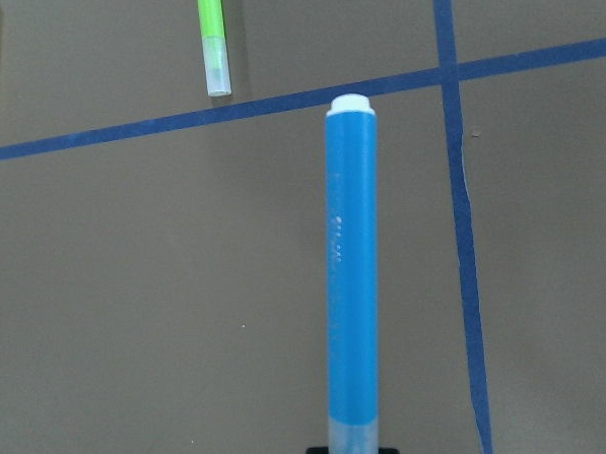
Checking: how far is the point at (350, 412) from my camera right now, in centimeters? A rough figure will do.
That's 13 cm.

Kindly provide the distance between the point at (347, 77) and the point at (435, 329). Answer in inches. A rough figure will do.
I'd say 7 in.

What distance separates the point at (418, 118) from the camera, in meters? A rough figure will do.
It's 0.28 m away.

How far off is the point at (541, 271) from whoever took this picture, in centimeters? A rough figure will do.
Estimated at 27 cm.

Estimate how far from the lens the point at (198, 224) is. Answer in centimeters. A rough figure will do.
33 cm, roughly.

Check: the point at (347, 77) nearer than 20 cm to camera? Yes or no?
no

